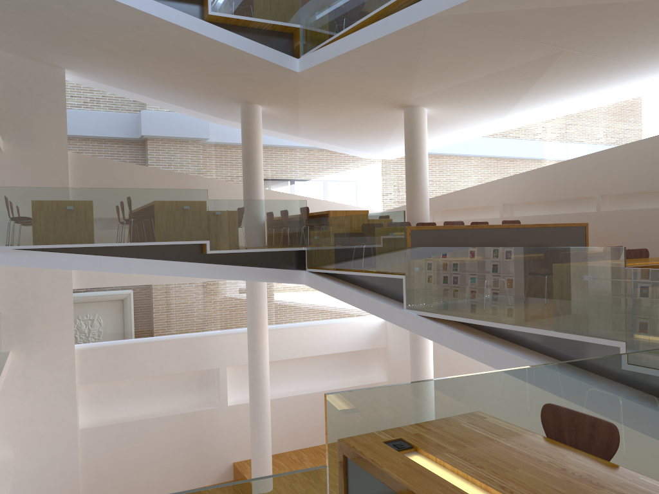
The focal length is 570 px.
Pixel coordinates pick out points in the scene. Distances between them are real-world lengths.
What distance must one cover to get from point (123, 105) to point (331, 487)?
11692 millimetres

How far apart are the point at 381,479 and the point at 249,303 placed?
9.73 metres

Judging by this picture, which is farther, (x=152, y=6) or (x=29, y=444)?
(x=29, y=444)

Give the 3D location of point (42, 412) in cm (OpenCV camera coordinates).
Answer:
(-575, 333, 1145)

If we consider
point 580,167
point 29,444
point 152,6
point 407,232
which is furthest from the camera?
point 29,444

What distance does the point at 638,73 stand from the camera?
798 centimetres

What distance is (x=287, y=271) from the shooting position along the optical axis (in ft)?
29.9

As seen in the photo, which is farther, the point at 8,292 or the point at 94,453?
the point at 94,453

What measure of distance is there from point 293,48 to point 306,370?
8234mm

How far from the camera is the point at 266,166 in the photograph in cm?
1389

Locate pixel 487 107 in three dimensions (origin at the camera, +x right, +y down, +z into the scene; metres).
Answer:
(2.81, -2.48, 10.17)

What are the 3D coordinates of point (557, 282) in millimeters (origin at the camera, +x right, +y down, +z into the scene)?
(2051, 321, 5131)

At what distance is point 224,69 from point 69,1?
251 centimetres

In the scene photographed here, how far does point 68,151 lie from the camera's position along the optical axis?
11983 mm

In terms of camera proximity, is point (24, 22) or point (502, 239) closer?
point (502, 239)

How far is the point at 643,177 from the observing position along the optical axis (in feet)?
27.6

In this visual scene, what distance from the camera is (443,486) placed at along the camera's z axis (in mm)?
1923

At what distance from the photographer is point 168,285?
12.9 m

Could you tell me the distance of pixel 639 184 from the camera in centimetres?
848

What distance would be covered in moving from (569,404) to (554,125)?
8.09m

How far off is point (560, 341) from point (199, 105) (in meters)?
9.56

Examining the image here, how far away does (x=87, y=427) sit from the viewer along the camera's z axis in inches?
472

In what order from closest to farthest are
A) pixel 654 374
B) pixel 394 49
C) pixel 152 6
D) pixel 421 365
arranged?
pixel 654 374 → pixel 394 49 → pixel 152 6 → pixel 421 365
